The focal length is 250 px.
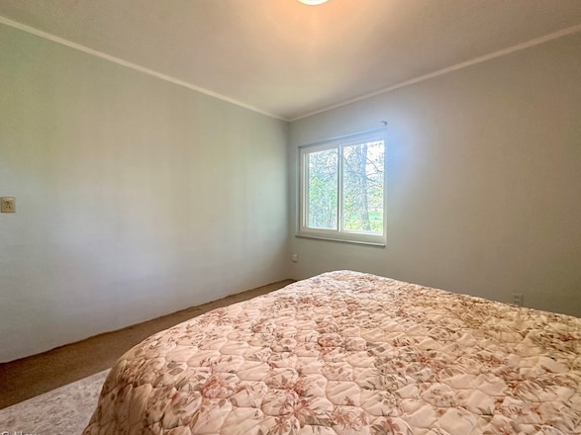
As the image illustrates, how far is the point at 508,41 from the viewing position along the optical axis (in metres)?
1.89

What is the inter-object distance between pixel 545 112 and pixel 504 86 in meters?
0.37

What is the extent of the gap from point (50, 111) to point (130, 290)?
5.20ft

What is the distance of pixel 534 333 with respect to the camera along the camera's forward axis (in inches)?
37.7

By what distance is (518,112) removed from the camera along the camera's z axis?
1.98m

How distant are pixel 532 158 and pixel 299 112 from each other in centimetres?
253

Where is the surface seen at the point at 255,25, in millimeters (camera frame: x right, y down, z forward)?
(-242, -1350, 1761)

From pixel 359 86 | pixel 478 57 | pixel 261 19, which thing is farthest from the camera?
pixel 359 86

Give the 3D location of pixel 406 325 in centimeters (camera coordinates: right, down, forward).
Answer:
(47, 44, 103)

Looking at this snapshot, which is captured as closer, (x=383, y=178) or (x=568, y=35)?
(x=568, y=35)

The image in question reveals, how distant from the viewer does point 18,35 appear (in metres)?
1.82

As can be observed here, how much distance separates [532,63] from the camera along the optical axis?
6.25 feet

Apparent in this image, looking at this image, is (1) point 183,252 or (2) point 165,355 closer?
(2) point 165,355

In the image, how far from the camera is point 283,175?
3737 mm

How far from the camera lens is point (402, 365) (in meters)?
0.78

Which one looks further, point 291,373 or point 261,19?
point 261,19

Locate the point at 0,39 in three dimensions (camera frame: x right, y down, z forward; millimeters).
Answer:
(-1987, -1227, 1764)

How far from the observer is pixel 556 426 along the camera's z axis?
0.55m

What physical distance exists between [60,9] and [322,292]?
247cm

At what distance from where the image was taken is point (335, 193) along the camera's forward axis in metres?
3.34

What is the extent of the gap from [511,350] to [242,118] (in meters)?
3.21

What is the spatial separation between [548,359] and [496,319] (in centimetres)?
30

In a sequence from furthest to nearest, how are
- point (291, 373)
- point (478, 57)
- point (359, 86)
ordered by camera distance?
1. point (359, 86)
2. point (478, 57)
3. point (291, 373)
